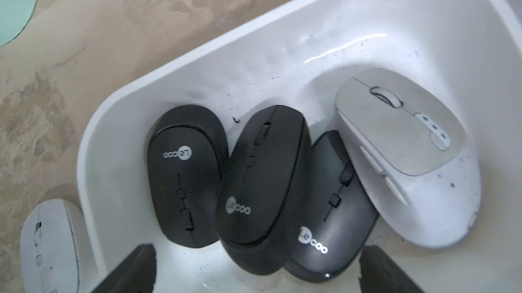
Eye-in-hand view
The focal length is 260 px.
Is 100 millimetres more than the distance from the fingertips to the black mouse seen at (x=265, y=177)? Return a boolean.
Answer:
true
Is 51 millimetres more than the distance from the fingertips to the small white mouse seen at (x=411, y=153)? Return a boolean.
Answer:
false
